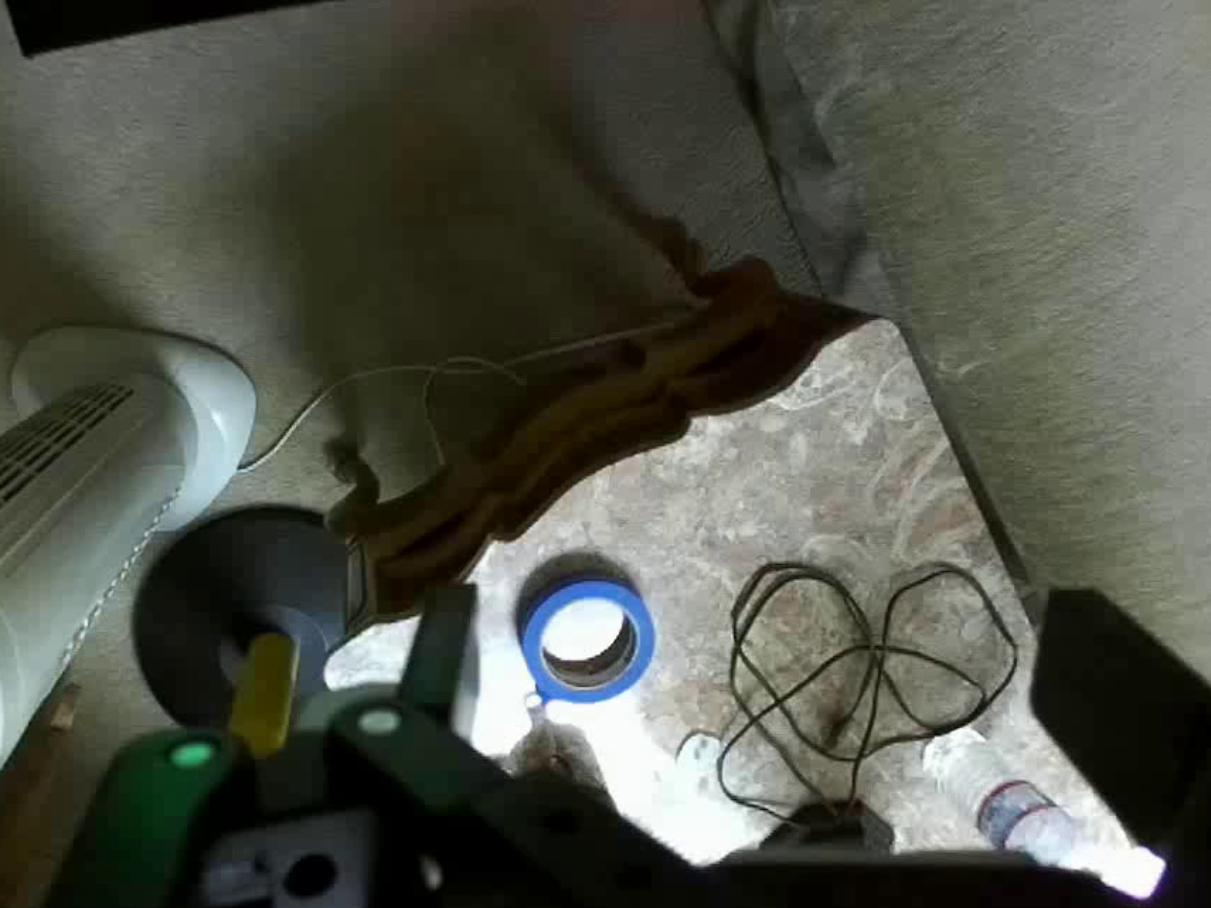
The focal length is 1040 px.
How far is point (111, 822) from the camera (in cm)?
9.8
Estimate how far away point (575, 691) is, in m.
0.836
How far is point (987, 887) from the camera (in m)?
0.093
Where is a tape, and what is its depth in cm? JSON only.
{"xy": [597, 677], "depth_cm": 85.0}
